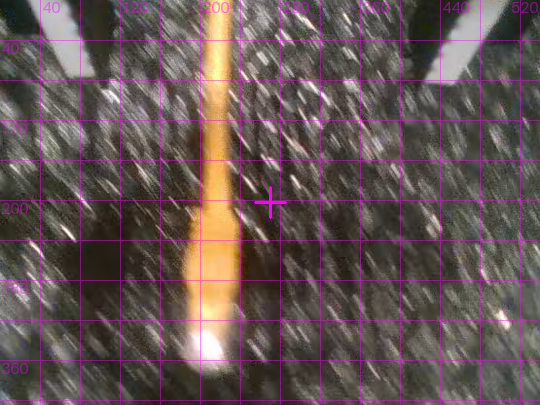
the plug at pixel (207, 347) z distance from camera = 0.15 meters
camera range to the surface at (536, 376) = 0.15 meters
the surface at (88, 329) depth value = 0.15 meters
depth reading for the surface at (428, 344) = 0.15 meters
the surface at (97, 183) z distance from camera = 0.17 meters
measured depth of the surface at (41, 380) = 0.15 meters
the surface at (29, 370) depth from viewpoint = 0.15 meters
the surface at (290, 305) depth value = 0.16 meters
